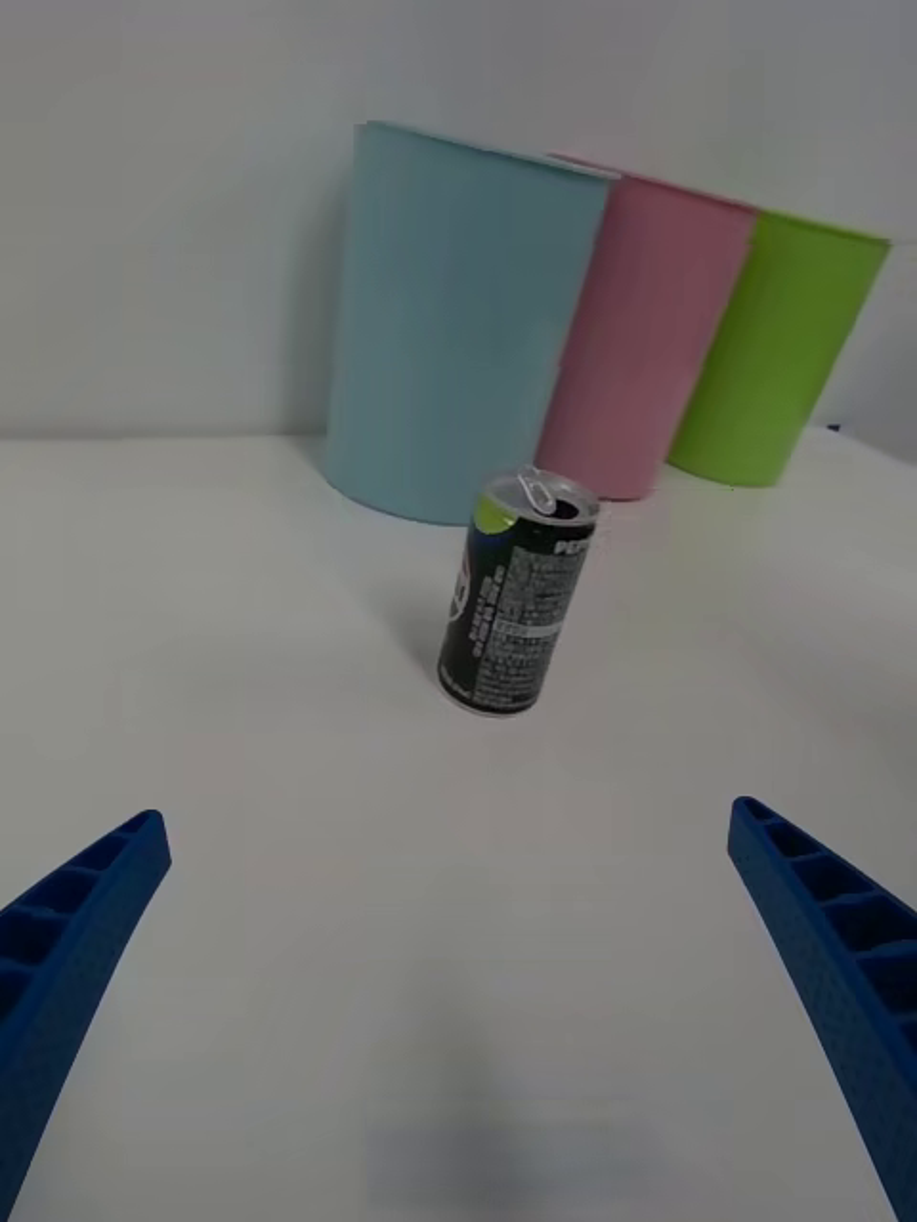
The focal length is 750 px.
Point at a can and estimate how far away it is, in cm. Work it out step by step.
Position in the image: (516, 592)
Opposite edges: (470, 707), (550, 474)
Size in the image = √((550 - 470)² + (707 - 474)²) = 246 px
Actual size ≈ 11.2 cm
Distance from the camera = focal length × actual size / size in the image = 750 × 11.2 / 246 = 34.1 cm
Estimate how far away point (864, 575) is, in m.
0.58
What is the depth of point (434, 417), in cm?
47.1
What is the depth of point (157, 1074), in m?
0.20
